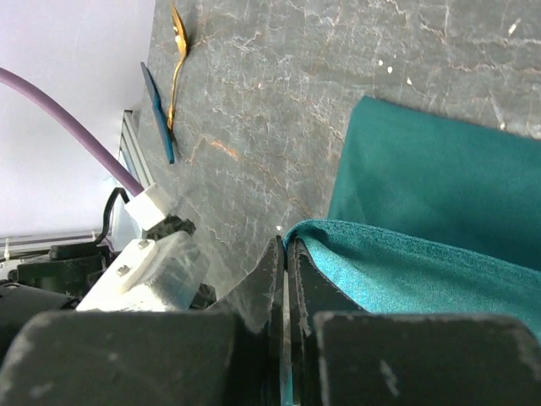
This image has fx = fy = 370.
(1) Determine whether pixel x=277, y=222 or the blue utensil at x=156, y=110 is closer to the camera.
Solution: pixel x=277, y=222
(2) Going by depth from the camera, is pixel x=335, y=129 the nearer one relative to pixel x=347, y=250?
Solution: No
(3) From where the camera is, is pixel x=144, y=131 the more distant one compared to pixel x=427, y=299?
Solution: Yes
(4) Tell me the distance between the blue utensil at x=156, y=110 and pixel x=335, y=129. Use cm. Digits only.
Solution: 32.4
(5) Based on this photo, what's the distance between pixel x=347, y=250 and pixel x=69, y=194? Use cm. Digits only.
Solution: 66.8
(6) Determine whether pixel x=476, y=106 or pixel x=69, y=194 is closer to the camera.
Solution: pixel x=476, y=106
